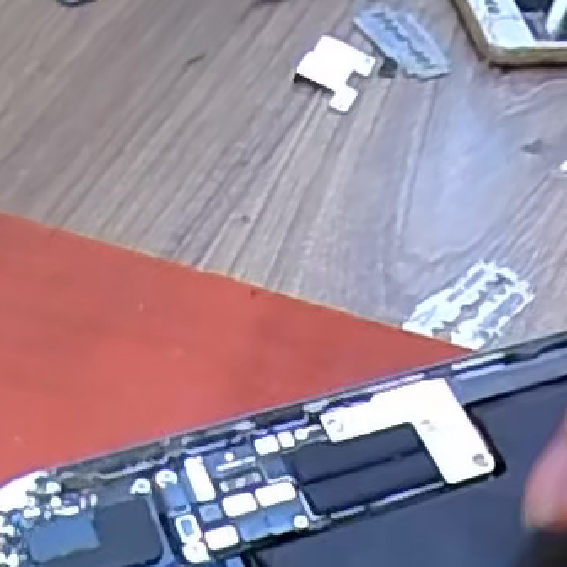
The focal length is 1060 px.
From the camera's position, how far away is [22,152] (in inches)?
12.80

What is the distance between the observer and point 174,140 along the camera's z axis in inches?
13.22

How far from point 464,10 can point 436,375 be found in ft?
0.701

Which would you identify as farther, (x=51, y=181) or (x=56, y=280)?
(x=51, y=181)

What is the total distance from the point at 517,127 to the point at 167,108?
11.4 cm

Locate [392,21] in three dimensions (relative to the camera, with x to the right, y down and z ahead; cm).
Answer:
(3.9, -9.4, 38.7)

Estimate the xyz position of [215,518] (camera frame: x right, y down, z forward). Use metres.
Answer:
(-0.012, 0.043, 0.190)

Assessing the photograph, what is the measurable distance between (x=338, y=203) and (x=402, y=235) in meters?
0.022

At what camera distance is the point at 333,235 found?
12.28 inches

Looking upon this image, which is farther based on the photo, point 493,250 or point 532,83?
point 532,83

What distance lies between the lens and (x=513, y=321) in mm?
293

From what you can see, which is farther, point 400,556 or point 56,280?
point 56,280

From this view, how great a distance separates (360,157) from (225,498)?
0.554ft

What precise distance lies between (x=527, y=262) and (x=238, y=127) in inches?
3.92

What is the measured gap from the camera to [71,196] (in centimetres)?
31.4

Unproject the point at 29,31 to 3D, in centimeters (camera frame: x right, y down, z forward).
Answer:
(-8.9, -8.9, 36.8)

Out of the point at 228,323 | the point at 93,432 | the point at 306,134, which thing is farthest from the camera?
the point at 306,134

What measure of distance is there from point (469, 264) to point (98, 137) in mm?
122

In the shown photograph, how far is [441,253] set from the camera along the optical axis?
1.017ft

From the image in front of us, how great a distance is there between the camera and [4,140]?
0.330 m

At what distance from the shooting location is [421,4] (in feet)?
1.306

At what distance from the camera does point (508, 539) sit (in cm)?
19.2

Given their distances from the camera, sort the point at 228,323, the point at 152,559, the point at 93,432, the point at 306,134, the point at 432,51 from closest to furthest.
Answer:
the point at 152,559, the point at 93,432, the point at 228,323, the point at 306,134, the point at 432,51
